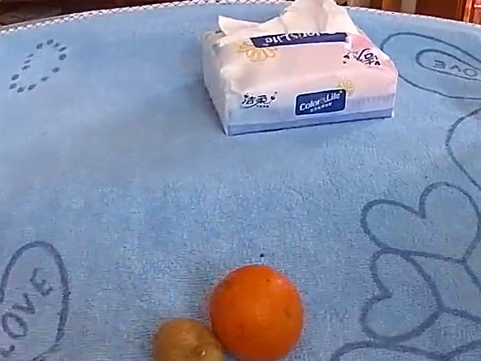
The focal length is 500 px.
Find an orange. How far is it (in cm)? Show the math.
Pixel: (257, 310)
Endpoints: (222, 280), (291, 348)
Apparent size = √((291 − 222)² + (348 − 280)²) = 97 px
Real size ≈ 3.8 cm
Distance from the camera = focal length × real size ÷ apparent size = 500 × 3.8 ÷ 97 = 19.6 cm
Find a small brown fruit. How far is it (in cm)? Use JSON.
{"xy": [184, 348], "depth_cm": 18.5}
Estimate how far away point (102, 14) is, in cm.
42.1
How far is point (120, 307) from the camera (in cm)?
22.1
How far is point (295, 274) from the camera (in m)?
0.24
